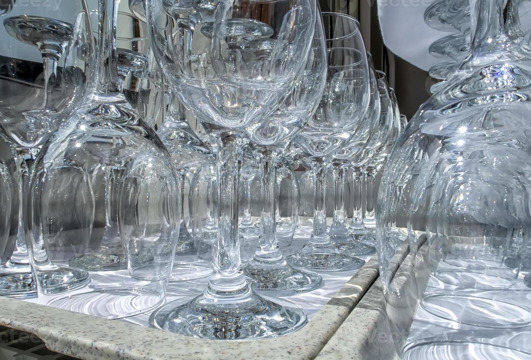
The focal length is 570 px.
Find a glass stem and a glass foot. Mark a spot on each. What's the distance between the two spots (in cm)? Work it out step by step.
Glass stem: pixel (227, 223), depth ≈ 26.4 cm
Glass foot: pixel (230, 317), depth ≈ 24.8 cm
Offset across the image ≈ 3.9 cm
Depth offset = 26.4 − 24.8 = 1.6 cm
Straight-line distance = √(offset across the image² + depth offset²) = √(3.9² + 1.6²) = 4.2 cm
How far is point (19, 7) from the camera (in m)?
0.283
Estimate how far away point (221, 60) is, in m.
0.245
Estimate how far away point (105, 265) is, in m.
0.320
